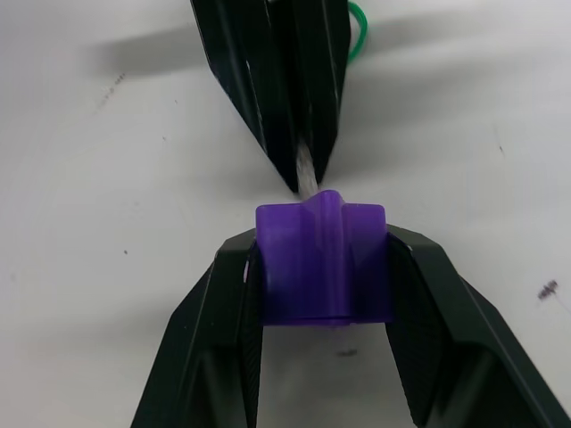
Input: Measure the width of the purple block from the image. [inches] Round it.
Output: 1 in.
